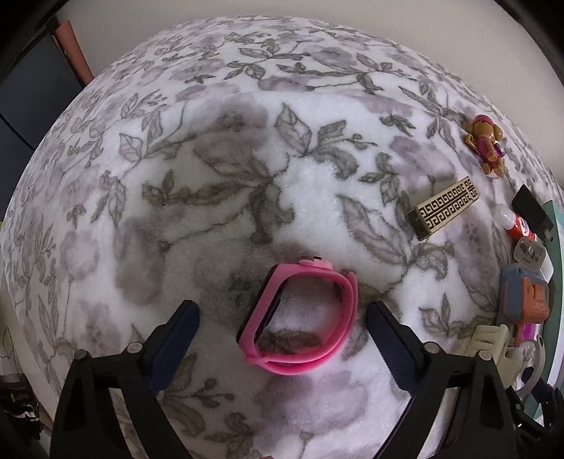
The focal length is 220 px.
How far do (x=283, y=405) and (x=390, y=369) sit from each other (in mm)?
61

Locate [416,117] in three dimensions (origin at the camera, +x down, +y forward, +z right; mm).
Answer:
(-118, 150, 128)

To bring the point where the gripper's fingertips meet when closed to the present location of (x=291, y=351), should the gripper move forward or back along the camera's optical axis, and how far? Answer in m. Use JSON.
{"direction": "back", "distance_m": 0.026}

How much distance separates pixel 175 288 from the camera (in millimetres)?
114

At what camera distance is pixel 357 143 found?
14.2cm

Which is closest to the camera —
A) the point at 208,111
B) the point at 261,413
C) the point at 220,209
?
the point at 261,413

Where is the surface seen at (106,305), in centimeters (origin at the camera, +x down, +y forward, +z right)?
(4.3, 10.9, -12.1)

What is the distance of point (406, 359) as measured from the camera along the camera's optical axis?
0.064m

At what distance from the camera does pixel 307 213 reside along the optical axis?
126 mm

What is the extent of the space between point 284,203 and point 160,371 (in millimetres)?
108

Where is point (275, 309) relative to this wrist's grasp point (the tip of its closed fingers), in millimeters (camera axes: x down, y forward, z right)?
(0, -23, -3)

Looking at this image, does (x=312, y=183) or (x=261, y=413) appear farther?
(x=312, y=183)

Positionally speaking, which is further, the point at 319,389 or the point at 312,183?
the point at 312,183

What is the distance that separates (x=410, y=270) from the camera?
11.5cm

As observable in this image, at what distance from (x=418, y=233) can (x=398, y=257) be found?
0.022 m

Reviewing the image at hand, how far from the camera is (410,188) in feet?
0.432

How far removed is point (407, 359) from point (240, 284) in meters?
0.089

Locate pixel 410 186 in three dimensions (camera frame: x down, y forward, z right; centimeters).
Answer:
(-4.0, 13.2, 9.3)

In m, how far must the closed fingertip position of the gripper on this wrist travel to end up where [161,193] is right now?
0.107

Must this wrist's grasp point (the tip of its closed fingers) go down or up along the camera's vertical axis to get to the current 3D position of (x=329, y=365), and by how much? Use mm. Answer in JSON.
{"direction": "down", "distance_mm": 31}

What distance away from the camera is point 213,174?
135mm

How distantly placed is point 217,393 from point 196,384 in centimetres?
1.3

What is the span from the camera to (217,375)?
0.100 m

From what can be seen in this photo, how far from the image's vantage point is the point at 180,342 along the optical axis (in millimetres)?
84

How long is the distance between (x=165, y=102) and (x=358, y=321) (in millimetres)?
253

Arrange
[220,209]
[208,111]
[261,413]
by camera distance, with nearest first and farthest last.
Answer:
[261,413], [220,209], [208,111]
